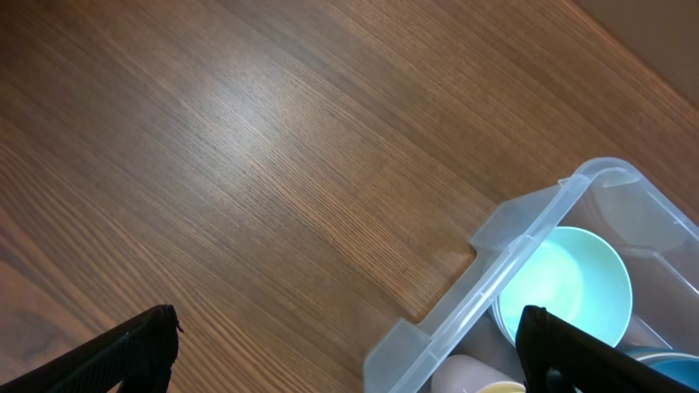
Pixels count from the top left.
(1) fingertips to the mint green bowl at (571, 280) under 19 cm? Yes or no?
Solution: No
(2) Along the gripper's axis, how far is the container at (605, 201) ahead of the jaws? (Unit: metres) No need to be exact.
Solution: 0.17 m
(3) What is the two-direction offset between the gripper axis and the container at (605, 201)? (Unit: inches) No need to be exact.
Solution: Right 8 in and down 2 in
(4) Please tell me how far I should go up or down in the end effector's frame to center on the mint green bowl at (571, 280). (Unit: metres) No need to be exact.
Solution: Down 0.15 m
